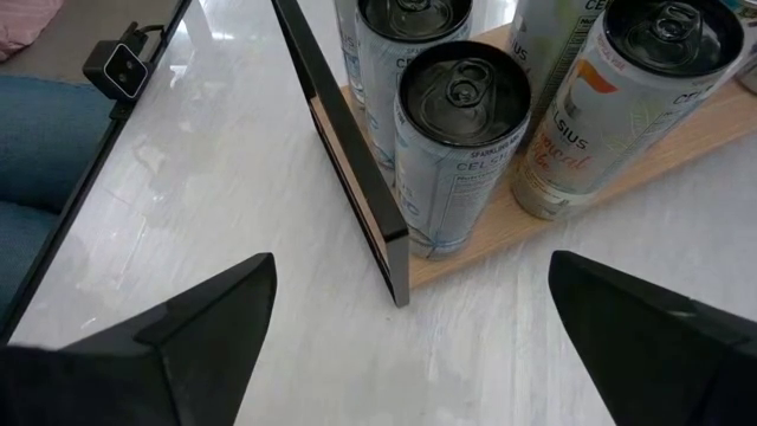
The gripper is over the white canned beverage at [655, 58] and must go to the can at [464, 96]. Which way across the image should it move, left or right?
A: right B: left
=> B
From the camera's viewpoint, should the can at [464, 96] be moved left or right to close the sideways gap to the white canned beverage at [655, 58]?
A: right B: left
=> A
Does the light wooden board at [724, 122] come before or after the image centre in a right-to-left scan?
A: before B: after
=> A
